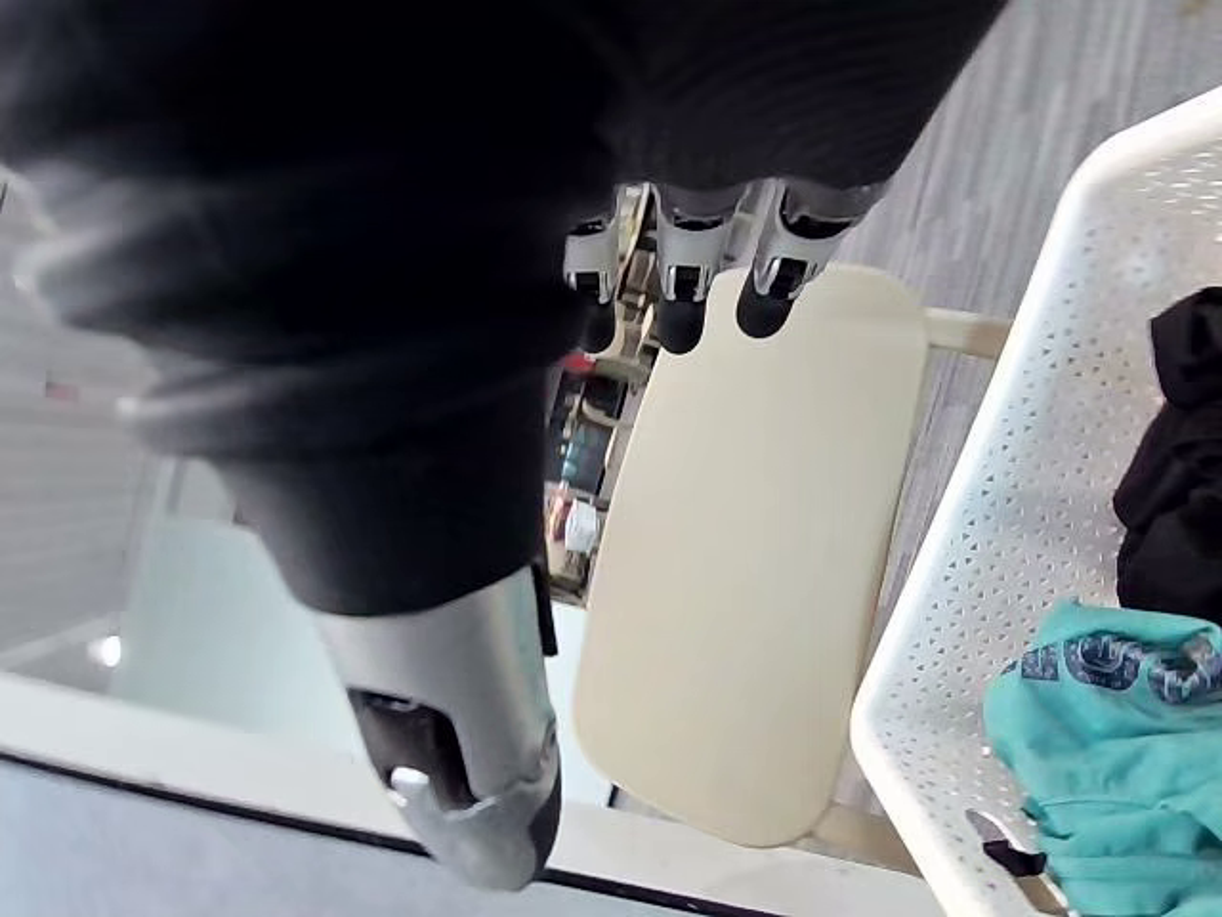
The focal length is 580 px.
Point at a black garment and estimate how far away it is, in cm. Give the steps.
Location: (1177, 461)
Edges: (1167, 310), (1167, 612)
Size in the image = 612 − 310 = 302 px
Physical size ≈ 15.3 cm
Depth = focal length × physical size / size in the image = 580 × 15.3 / 302 = 29.4 cm
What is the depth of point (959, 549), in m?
0.348
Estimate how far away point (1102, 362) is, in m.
0.311
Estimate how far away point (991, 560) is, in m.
0.345
